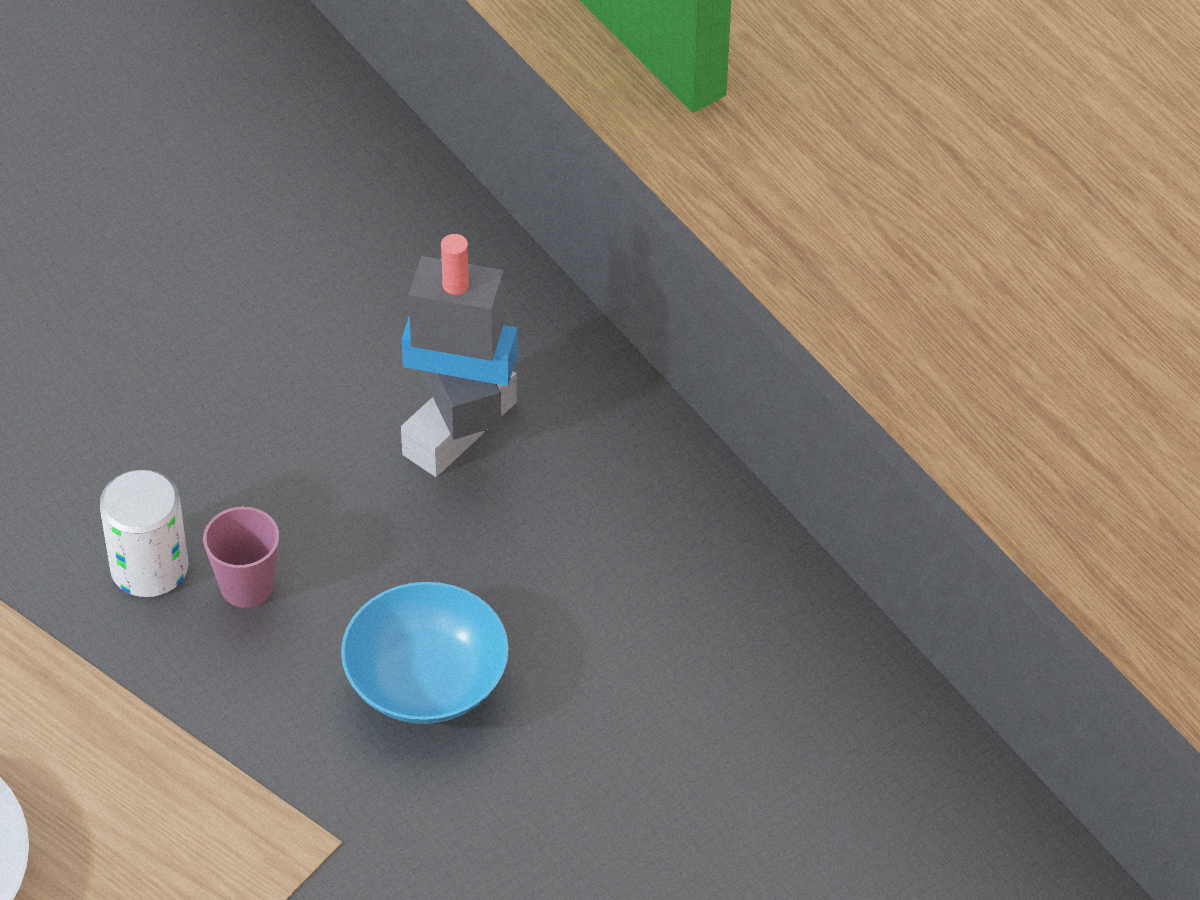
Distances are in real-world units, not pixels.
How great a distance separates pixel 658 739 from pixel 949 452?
1376mm

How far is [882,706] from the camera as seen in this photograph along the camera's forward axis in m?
3.401

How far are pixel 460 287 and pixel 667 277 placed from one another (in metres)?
0.221

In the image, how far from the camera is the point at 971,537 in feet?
10.678

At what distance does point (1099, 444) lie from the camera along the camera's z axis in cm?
468.0

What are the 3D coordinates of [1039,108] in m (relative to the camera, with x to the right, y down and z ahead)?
(0.604, -0.469, 5.038)

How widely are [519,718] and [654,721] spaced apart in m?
0.125

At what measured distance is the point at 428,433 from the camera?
353.7 cm

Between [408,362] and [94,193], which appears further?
[94,193]

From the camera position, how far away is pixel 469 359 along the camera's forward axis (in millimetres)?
3487

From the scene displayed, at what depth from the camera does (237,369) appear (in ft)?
11.948

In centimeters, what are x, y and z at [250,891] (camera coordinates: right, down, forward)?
(-31.2, 39.4, 327.1)

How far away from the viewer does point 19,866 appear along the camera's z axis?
3.243 meters

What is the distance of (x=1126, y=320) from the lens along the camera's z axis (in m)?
4.807

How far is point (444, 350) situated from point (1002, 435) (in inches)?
54.52

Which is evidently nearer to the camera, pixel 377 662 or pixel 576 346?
pixel 377 662
